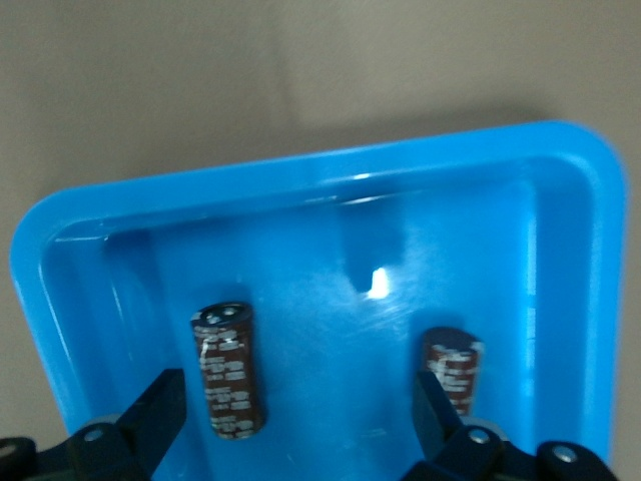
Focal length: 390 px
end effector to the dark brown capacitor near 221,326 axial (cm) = 1
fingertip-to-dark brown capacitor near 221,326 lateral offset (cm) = 4 to the left
